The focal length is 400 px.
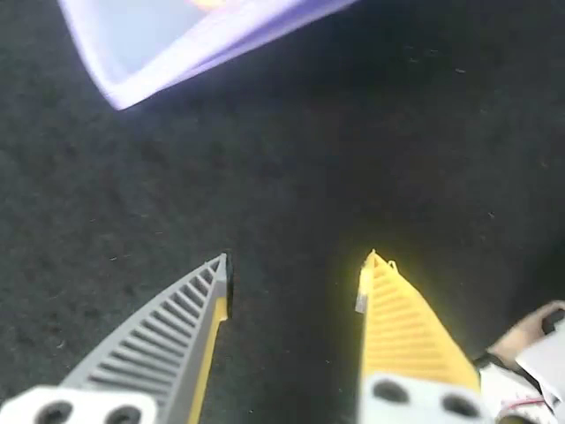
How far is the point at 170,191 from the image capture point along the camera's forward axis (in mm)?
237

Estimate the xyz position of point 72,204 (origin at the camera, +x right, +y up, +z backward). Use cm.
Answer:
(-11.8, 0.1, -23.7)

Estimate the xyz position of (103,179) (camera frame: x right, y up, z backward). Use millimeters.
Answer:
(-99, 16, -235)

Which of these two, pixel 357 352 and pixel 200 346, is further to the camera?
pixel 357 352

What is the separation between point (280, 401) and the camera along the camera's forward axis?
0.857 ft

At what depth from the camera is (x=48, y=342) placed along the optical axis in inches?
9.92

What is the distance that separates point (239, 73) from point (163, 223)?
98 millimetres

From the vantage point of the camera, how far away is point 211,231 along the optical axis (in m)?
0.241

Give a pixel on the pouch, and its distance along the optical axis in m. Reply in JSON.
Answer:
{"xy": [160, 45], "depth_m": 0.221}

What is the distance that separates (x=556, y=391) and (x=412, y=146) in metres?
0.143

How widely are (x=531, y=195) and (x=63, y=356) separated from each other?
0.300 meters

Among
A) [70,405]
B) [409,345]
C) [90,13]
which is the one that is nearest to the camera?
[70,405]

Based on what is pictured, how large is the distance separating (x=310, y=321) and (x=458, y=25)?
19.1 cm

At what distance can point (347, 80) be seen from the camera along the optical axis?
0.741 ft

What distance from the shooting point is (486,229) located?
0.240m

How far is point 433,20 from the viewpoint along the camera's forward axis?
0.722 ft

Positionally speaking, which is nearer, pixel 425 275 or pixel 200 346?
pixel 200 346

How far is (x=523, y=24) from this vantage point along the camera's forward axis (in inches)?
8.67
